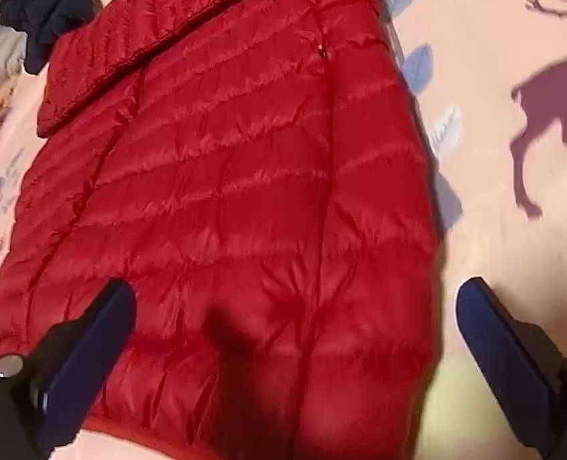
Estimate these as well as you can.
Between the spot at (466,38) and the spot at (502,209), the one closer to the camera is the spot at (502,209).
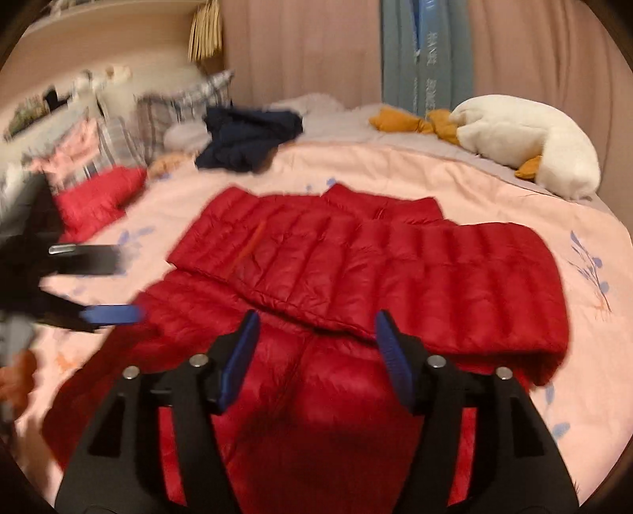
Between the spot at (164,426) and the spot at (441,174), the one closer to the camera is the spot at (164,426).
